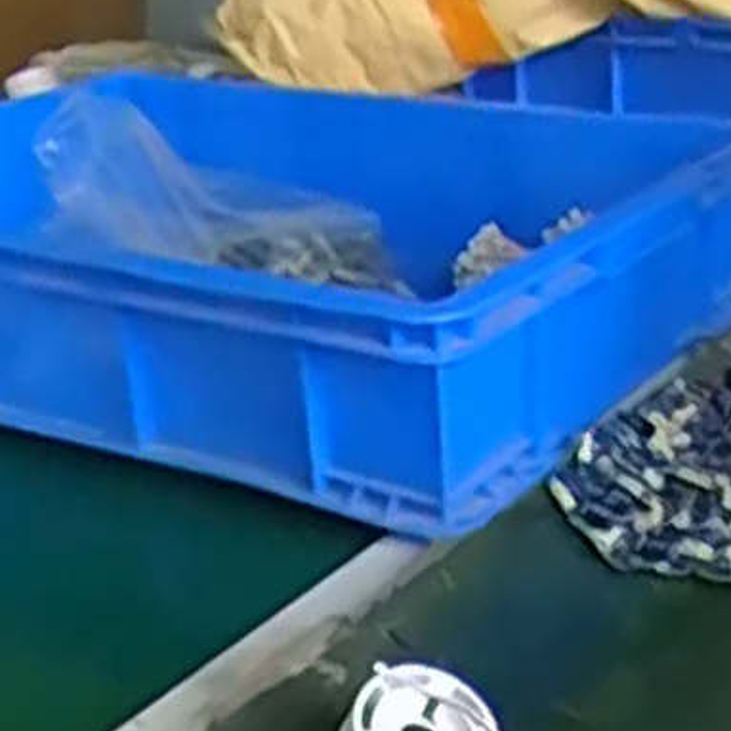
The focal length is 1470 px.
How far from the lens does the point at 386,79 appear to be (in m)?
1.37

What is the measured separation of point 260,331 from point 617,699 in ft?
0.81

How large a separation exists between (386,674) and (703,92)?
94.7 cm

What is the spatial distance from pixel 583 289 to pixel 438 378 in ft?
0.44

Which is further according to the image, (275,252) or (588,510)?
(275,252)

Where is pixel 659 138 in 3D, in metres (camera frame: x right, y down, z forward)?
(0.195, -0.151, 0.973)

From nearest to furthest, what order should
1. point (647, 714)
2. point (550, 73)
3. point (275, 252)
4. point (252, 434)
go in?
point (647, 714) < point (252, 434) < point (275, 252) < point (550, 73)

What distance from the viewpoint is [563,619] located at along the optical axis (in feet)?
2.07

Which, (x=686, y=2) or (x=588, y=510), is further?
(x=686, y=2)

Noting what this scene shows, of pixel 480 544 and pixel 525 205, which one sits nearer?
pixel 480 544

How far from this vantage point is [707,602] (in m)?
0.66

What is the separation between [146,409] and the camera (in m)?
0.79

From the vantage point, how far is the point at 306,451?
72.8 cm

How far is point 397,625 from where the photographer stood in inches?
24.49

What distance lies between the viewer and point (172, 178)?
0.99 m

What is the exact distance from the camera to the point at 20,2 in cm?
243.7

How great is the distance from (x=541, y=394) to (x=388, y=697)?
0.26 m

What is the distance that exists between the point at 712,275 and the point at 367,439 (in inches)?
12.25

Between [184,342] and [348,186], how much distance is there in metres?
0.31

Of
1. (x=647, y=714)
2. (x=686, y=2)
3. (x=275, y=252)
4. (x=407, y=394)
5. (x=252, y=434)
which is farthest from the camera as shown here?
(x=686, y=2)

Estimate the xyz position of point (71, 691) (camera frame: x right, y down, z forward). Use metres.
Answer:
(-0.222, 0.247, 1.113)

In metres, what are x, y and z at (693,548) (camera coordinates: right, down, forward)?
(0.153, 0.085, 0.677)

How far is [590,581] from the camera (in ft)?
2.19
